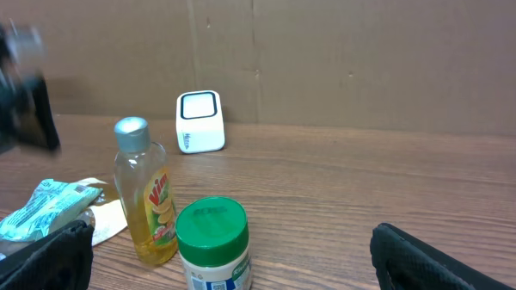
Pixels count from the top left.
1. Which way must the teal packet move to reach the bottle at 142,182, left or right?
right
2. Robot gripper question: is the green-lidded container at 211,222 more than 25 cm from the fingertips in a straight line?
no
